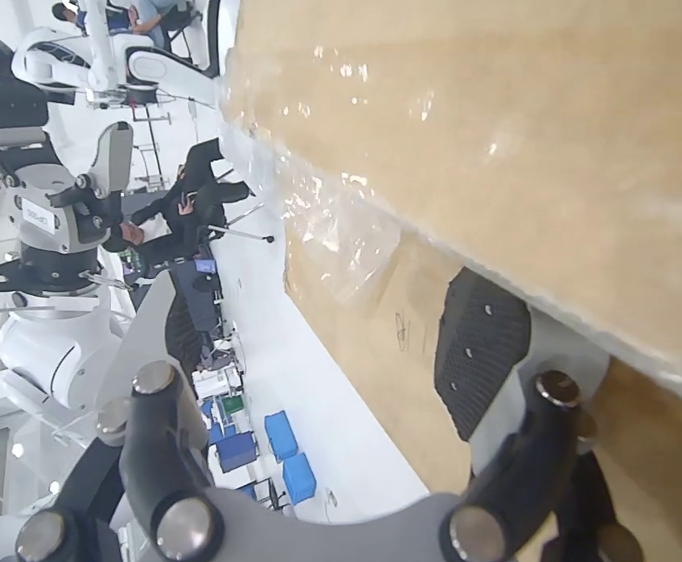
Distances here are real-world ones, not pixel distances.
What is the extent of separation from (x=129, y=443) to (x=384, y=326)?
120 millimetres

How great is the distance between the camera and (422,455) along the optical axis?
17.0 cm

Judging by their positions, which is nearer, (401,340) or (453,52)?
(453,52)

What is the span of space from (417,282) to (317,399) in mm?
2871

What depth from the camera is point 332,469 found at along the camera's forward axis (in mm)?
2976

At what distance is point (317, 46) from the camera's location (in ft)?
0.467

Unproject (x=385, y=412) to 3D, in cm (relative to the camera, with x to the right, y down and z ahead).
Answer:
(2.1, 6.5, 19.1)

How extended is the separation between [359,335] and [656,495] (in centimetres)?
13.5

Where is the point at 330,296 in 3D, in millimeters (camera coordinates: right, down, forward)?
(-7, 9, 217)

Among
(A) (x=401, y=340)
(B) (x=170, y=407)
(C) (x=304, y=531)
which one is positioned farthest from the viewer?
(A) (x=401, y=340)

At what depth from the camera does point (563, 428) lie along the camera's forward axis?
0.074 meters

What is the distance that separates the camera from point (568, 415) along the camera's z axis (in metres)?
0.075

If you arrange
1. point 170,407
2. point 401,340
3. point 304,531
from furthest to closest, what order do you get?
point 401,340
point 170,407
point 304,531

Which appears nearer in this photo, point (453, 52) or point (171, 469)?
point (171, 469)

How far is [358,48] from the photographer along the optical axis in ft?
0.401

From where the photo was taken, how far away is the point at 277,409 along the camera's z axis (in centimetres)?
396.1

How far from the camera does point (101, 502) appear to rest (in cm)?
7.5

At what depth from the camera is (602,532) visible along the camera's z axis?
0.235 feet

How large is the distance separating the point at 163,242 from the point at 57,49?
3.900 feet

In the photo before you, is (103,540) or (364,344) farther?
(364,344)

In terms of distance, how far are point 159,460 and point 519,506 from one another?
0.064 meters

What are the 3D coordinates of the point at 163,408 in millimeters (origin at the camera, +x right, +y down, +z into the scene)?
(-38, 27, 81)

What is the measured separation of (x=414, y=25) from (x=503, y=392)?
9.7cm
